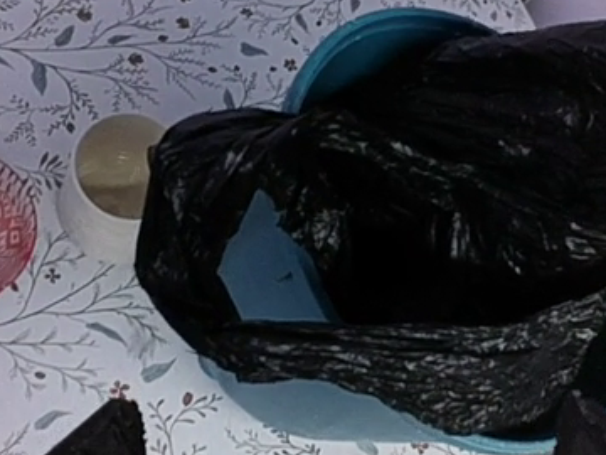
> The cream mug is where the bag located at (485, 191) has to end up. Which way does it move, left or right?
Left.
> The cream mug stays put; to reach it, must the bag located at (485, 191) move farther from the camera or closer to it?
Farther.
